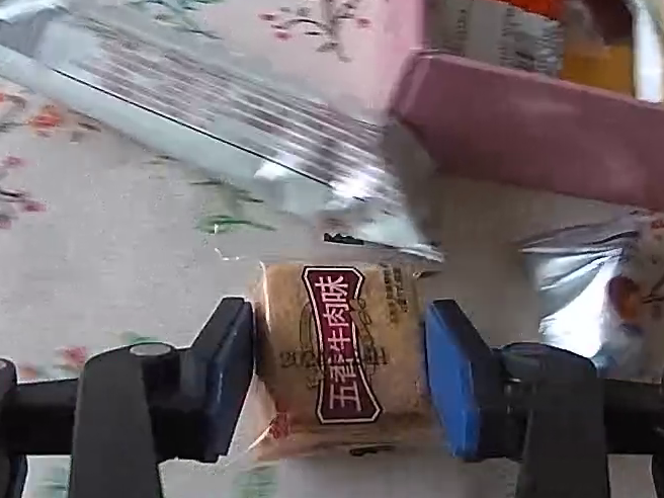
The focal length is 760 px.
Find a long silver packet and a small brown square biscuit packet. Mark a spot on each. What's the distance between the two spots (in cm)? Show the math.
Long silver packet: at (183, 96), depth: about 17.1 cm
Small brown square biscuit packet: at (341, 380), depth: about 13.3 cm
Gap across the image: about 6.5 cm
Depth gap = 17.1 - 13.3 = 3.8 cm
Straight-line distance = sqrt(gap across the image^2 + depth gap^2) = sqrt(6.5^2 + 3.8^2) = 7.5 cm
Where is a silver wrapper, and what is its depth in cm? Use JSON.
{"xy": [577, 269], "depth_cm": 18.5}
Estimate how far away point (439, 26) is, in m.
0.204
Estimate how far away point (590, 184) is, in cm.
20.7
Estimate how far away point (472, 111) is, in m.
0.184
